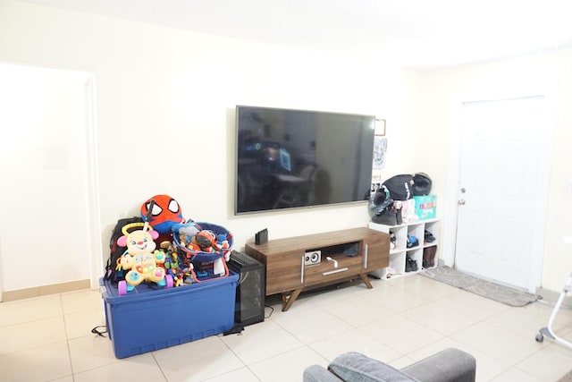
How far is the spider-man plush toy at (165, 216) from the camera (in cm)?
285.6
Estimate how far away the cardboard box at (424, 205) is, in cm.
437.5
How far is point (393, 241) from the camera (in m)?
4.152
